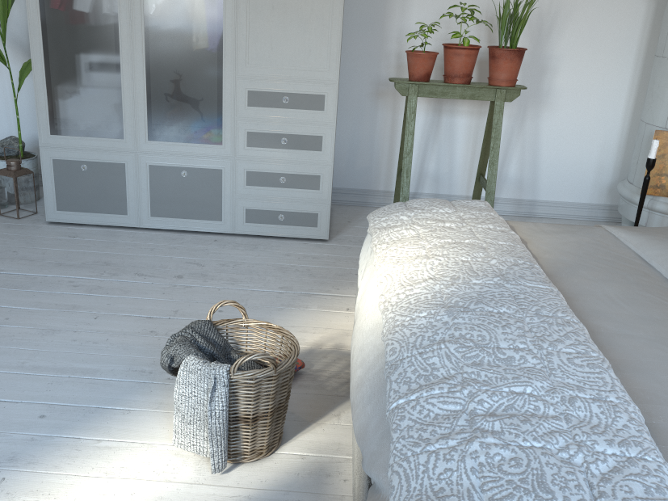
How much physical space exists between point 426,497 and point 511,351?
0.40 m

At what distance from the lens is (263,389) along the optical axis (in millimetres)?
1787

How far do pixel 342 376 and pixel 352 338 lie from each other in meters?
0.70

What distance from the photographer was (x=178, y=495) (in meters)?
1.72

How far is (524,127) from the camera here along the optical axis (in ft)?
13.5

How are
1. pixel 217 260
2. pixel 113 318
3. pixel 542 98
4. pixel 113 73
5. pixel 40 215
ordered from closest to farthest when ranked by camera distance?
pixel 113 318
pixel 217 260
pixel 40 215
pixel 542 98
pixel 113 73

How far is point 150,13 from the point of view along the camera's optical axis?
5.51 metres

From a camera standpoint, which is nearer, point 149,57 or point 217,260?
point 217,260

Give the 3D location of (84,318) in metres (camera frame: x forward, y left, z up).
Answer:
(2.60, 0.92, -0.25)

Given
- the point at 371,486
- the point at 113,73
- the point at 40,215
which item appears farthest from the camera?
the point at 113,73

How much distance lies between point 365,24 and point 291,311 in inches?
74.8

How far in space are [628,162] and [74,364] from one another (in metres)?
3.27

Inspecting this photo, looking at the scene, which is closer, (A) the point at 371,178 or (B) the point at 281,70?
(B) the point at 281,70

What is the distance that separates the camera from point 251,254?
3357 mm

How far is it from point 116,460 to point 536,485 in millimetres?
1265

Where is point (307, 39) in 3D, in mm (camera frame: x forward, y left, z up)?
(3271, 122, 947)

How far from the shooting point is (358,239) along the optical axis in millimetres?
3656

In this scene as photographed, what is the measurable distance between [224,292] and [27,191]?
143 cm

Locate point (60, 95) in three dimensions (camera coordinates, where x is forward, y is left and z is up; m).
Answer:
(5.88, 2.26, 1.27)

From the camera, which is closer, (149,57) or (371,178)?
(371,178)

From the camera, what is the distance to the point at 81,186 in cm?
352

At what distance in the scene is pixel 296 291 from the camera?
297 centimetres

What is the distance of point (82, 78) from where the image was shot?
19.1 feet
